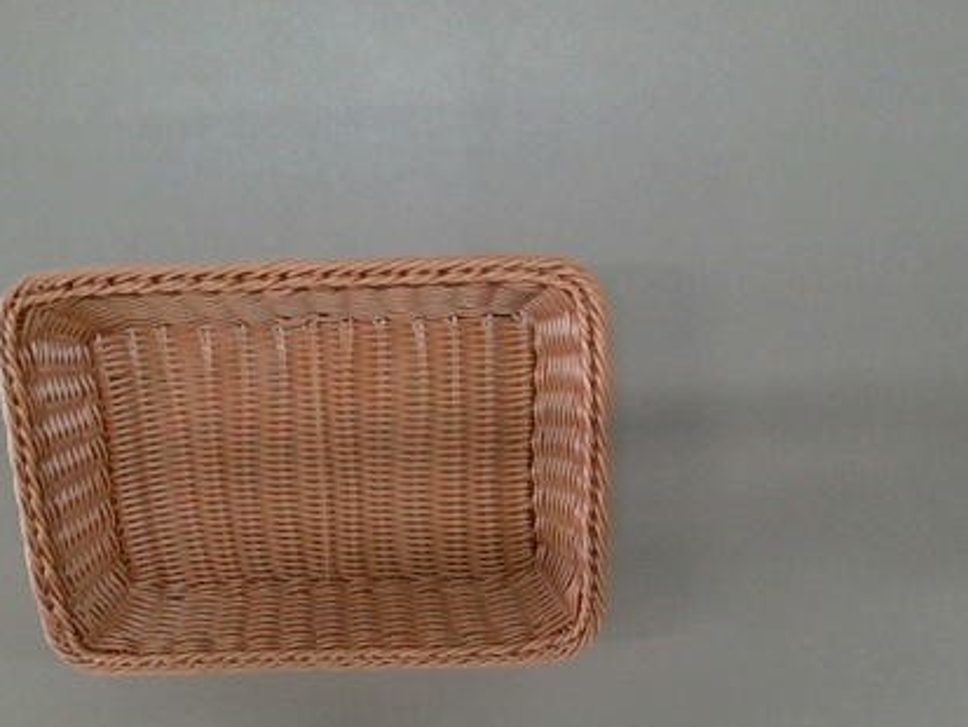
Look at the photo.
I'm wondering whether the brown basket seen at (x=287, y=463) is less wide than 400 mm. -> Yep
Need the brown basket seen at (x=287, y=463)'s length. Use mm. -> 342 mm
Find the depth of the brown basket seen at (x=287, y=463). Use mm. -> 584 mm
